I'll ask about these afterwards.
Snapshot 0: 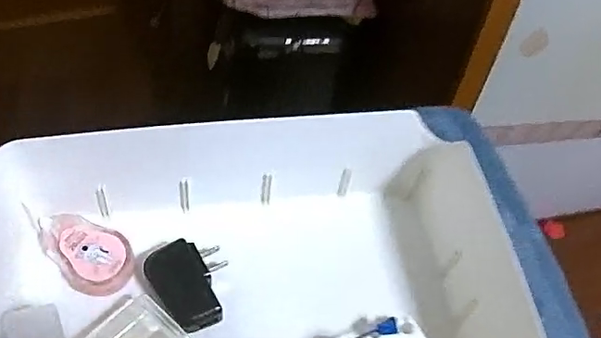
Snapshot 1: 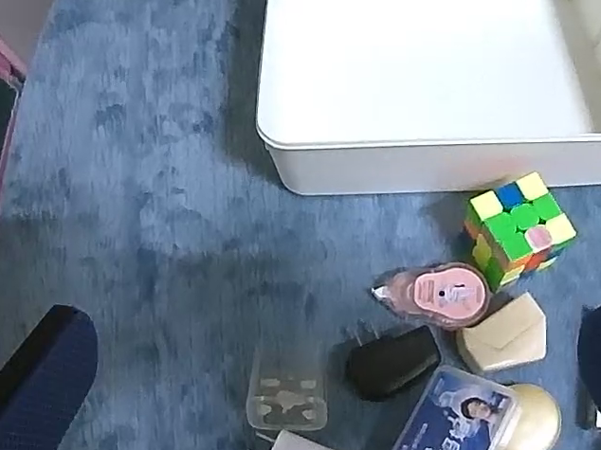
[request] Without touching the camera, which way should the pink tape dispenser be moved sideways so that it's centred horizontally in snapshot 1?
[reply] left
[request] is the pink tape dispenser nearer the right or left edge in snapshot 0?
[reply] left
